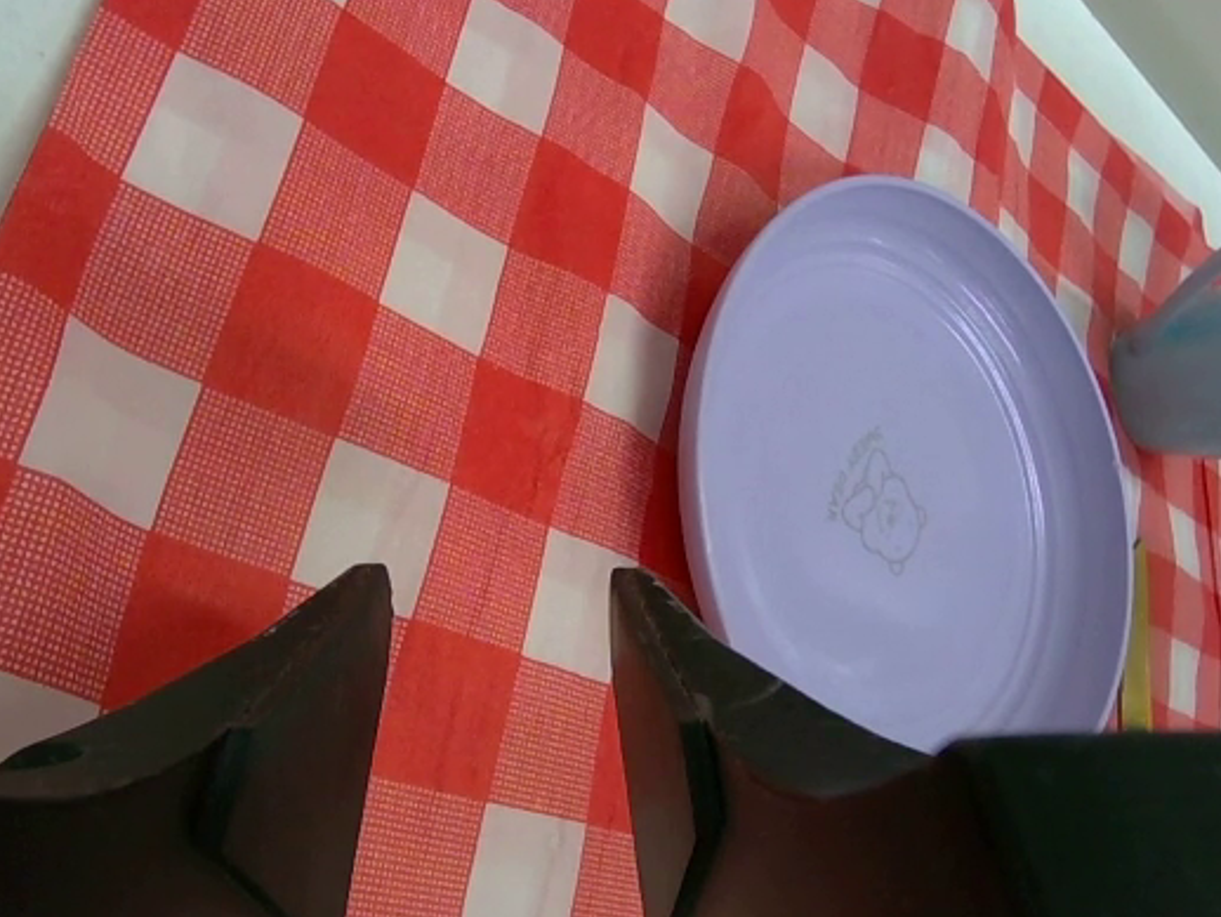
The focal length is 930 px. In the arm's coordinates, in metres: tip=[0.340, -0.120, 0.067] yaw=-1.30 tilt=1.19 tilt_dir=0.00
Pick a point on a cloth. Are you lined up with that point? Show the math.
Cloth: pixel (387, 203)
Going straight down, the gripper lands at: (372, 611)
Offset right in the picture ~ -0.001 m
Offset up in the picture ~ 0.093 m
Picture right, in the arm's axes = (cos(yaw), sin(yaw)) = (cos(-1.30), sin(-1.30)) = (0.267, -0.964)
Picture up, in the arm's axes = (-sin(yaw), cos(yaw)) = (0.964, 0.267)
Move = offset right * picture right + offset up * picture up = -0.001 * (0.267, -0.964) + 0.093 * (0.964, 0.267) = (0.089, 0.026) m
Goal = tip + move = (0.340, -0.120) + (0.089, 0.026) = (0.429, -0.094) m
Distance to move = sqrt(0.089**2 + 0.026**2) = 0.093 m
Lined up (within 0.02 m)? 0.093 >= 0.02, so no
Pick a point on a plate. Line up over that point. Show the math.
Plate: pixel (906, 519)
Going straight down, the gripper lands at: (372, 611)
Offset right in the picture ~ 0.180 m
Offset up in the picture ~ 0.037 m
Picture right, in the arm's axes = (cos(yaw), sin(yaw)) = (cos(-1.30), sin(-1.30)) = (0.267, -0.964)
Picture up, in the arm's axes = (-sin(yaw), cos(yaw)) = (0.964, 0.267)
Move = offset right * picture right + offset up * picture up = 0.180 * (0.267, -0.964) + 0.037 * (0.964, 0.267) = (0.084, -0.164) m
Goal = tip + move = (0.340, -0.120) + (0.084, -0.164) = (0.424, -0.284) m
Distance to move = sqrt(0.084**2 + (-0.164)**2) = 0.184 m
Lined up before the move (within 0.02 m)? 0.184 >= 0.02, so no
